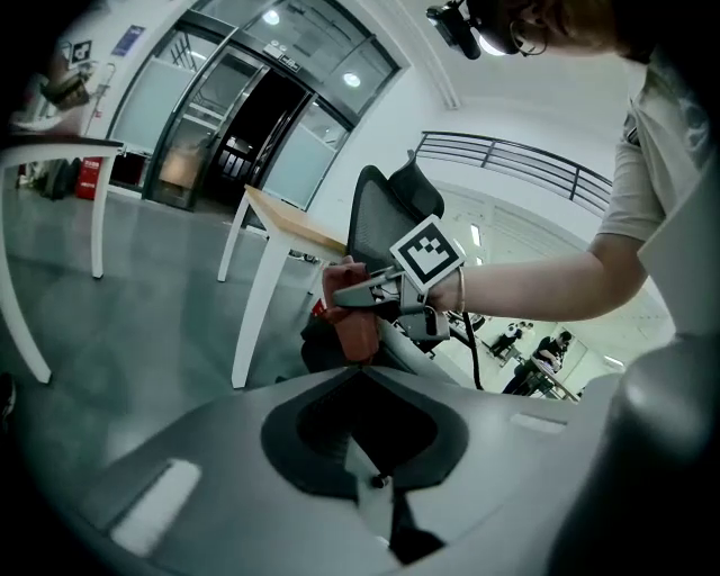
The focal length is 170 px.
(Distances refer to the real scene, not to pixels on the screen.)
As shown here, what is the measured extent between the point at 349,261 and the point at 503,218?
3850mm

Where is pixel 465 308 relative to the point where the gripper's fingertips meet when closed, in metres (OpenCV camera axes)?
(0.128, -0.024, 0.089)

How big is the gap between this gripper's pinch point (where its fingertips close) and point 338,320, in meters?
0.16

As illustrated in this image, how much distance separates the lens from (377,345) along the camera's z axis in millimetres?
257

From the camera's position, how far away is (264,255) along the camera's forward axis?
1.361 feet

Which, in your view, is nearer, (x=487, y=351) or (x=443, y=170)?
(x=443, y=170)

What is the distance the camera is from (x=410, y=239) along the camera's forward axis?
7.33 inches

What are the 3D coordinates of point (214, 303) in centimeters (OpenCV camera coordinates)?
(-92.6, 11.1, 89.2)

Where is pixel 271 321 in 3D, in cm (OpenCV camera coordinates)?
(-61.2, 24.6, 109.7)

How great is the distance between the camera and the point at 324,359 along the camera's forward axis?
459 millimetres

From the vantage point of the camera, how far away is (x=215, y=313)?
83.7cm

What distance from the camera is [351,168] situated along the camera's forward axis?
2.61m

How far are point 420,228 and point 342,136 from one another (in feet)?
11.48

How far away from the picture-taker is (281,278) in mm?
1732

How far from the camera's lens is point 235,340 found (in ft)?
2.58

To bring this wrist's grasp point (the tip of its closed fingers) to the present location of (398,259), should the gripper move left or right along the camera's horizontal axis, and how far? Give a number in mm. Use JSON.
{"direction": "right", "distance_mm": 37}

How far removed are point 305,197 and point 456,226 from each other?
4139 mm

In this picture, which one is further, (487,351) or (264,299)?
(487,351)

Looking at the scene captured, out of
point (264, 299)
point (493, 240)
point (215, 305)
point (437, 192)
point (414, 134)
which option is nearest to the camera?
point (264, 299)

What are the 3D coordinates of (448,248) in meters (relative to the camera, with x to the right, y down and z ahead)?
(0.098, -0.042, 0.175)

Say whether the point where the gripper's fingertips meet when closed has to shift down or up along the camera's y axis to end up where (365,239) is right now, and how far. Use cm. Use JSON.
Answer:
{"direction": "up", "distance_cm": 19.1}

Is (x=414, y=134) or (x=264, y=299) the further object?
(x=414, y=134)

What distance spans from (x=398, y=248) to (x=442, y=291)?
7.9 centimetres

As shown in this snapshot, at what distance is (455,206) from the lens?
3.47 meters

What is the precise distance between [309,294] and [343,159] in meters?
2.30

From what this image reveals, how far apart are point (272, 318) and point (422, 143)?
167.96 inches

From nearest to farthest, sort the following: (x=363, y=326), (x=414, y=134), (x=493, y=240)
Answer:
1. (x=363, y=326)
2. (x=414, y=134)
3. (x=493, y=240)
